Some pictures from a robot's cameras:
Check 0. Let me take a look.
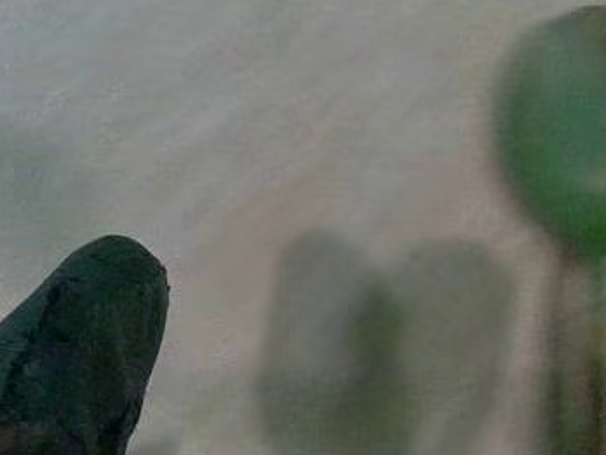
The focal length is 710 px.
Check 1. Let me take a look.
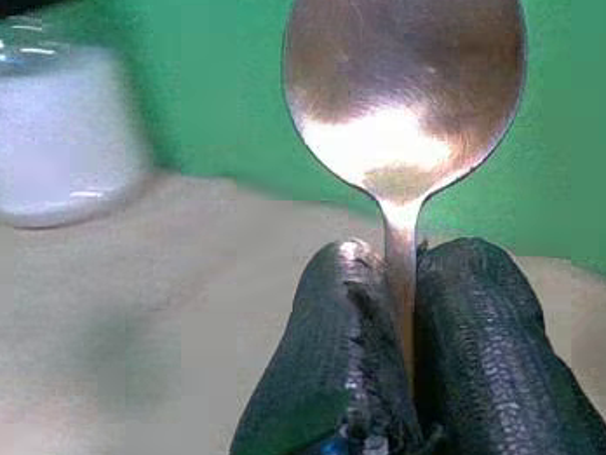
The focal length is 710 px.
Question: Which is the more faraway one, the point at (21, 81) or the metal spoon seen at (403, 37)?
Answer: The point at (21, 81)

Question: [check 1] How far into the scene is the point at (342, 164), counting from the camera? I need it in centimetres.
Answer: Approximately 11.5 cm

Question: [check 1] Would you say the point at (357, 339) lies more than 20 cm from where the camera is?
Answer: No

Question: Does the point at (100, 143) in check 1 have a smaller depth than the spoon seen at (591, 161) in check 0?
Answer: No

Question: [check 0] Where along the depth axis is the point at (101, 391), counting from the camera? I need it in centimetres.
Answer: Approximately 8.1 cm

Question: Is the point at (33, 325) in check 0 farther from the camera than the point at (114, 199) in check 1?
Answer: No

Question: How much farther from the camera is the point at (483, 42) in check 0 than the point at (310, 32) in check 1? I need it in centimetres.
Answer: 7.4 cm

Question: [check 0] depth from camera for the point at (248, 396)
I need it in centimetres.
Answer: Approximately 15.0 cm

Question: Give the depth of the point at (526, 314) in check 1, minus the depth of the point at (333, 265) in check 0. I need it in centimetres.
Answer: -8.8 cm

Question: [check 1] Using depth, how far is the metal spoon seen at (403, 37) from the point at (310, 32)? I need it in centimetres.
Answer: Approximately 1.6 cm

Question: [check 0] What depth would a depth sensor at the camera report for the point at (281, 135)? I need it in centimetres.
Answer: Approximately 18.5 cm

